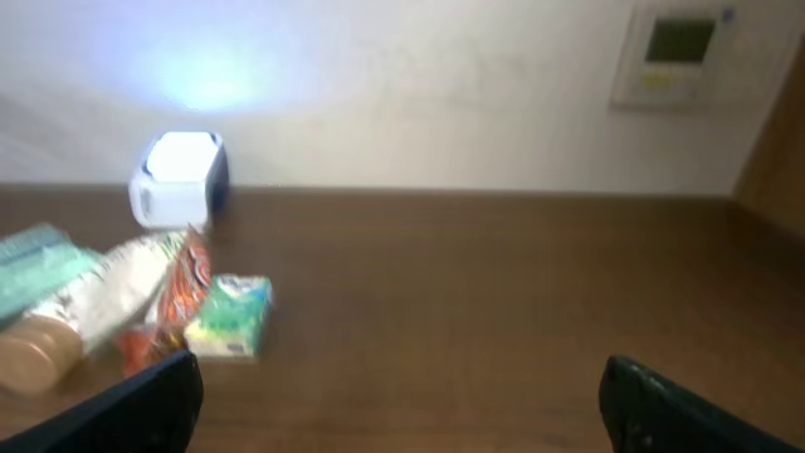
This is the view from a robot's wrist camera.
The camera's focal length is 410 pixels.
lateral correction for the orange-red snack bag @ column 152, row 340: left
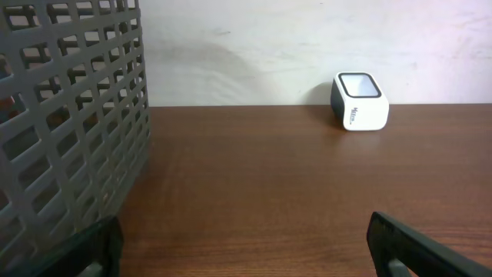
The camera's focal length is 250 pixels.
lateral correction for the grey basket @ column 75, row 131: left
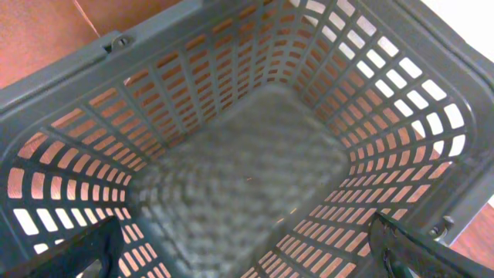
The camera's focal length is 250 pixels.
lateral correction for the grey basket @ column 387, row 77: right
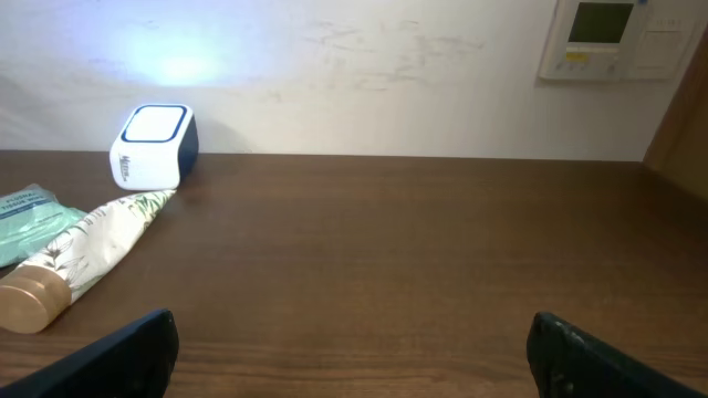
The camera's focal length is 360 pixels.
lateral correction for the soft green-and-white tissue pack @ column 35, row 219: left
